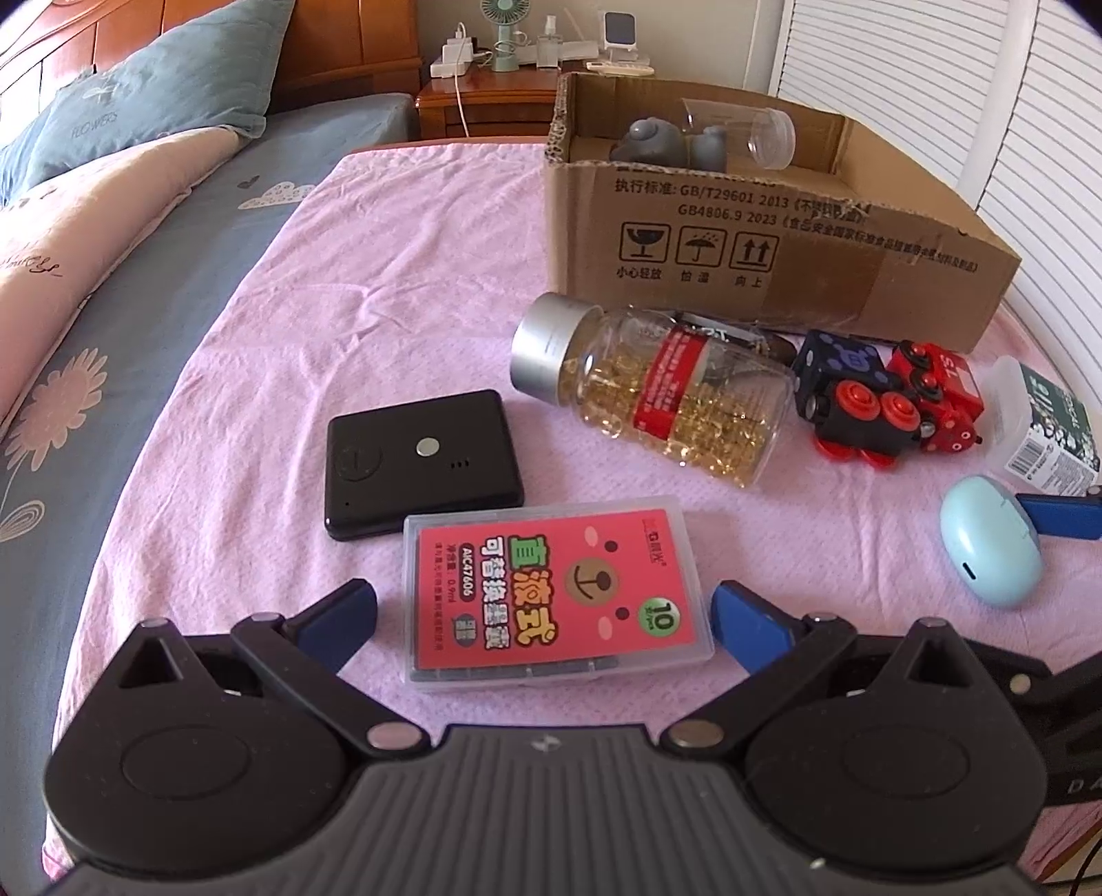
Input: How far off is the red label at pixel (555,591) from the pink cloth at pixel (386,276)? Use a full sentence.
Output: As the crow flies, the pink cloth at pixel (386,276) to the red label at pixel (555,591) is 0.193 meters.
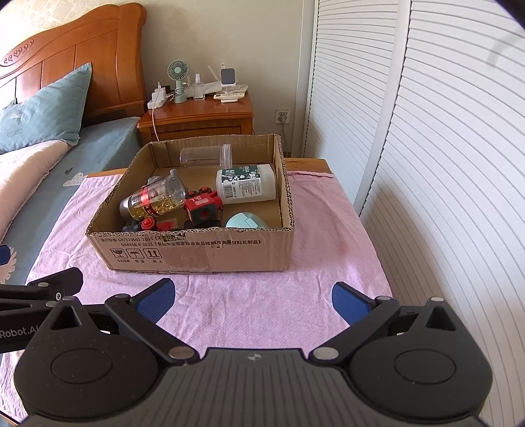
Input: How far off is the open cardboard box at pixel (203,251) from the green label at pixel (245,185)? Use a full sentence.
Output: As the crow flies, the green label at pixel (245,185) to the open cardboard box at pixel (203,251) is 0.117 meters.
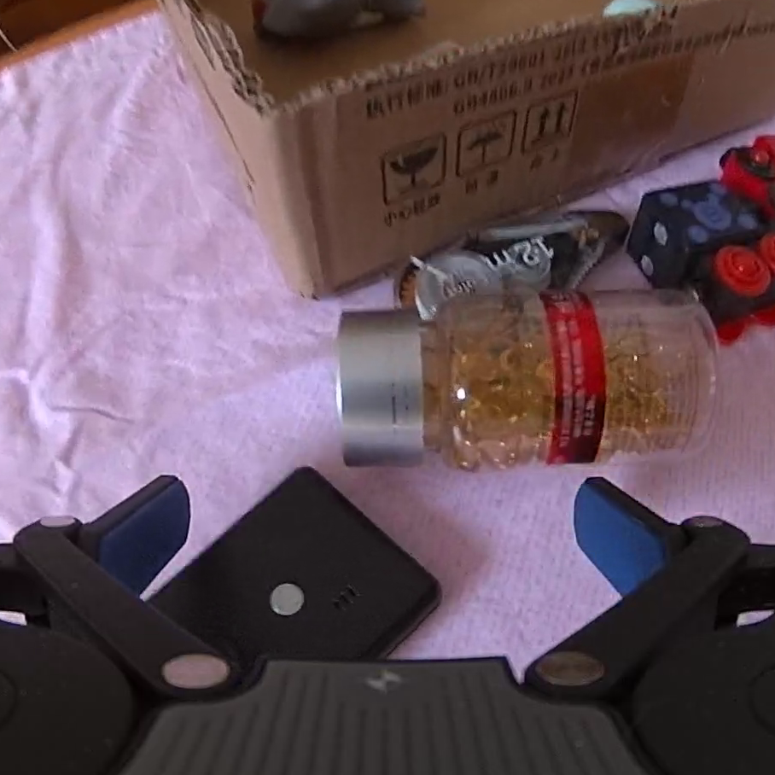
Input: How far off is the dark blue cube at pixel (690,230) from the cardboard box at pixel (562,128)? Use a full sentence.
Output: As the crow flies, the cardboard box at pixel (562,128) to the dark blue cube at pixel (690,230) is 0.052 meters.
